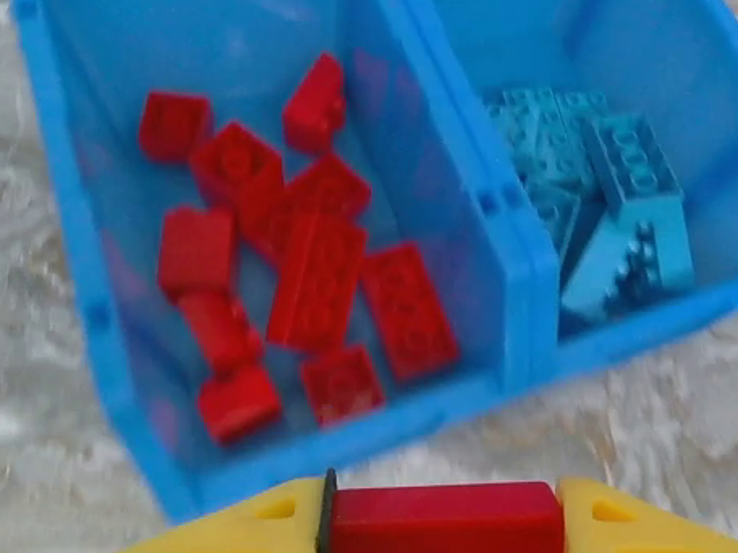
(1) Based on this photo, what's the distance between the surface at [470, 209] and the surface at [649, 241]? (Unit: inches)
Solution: Around 5.6 inches.
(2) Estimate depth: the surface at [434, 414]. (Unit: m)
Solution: Around 0.263 metres.
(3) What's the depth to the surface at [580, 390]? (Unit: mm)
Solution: Around 327 millimetres.
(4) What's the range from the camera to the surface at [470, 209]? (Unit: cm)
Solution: Around 24.2 centimetres.
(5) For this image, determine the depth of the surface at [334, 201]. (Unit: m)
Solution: Around 0.333 metres.
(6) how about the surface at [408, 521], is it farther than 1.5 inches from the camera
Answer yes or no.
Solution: Yes.
